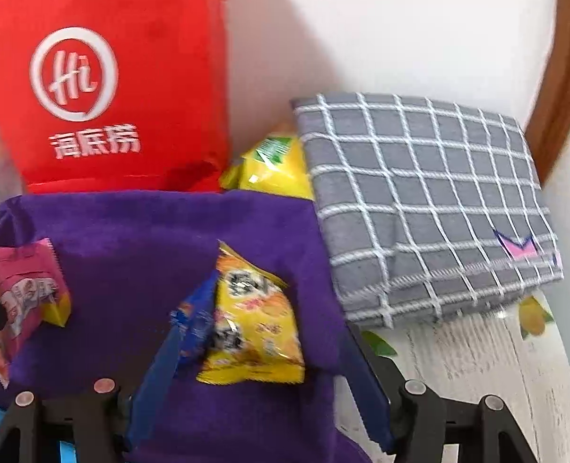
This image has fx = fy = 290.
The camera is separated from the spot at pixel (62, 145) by twenty centimetres.
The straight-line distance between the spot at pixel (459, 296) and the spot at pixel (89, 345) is twenty-eight centimetres.
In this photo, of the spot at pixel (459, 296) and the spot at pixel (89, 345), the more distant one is the spot at pixel (459, 296).
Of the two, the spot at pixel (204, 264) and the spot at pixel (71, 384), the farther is the spot at pixel (204, 264).
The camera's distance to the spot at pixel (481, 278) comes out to twenty-one centimetres.
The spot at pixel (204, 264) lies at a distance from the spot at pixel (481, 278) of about twenty-four centimetres.
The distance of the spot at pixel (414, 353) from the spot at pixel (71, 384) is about twenty-five centimetres.
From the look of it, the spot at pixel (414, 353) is nineteen centimetres from the camera.
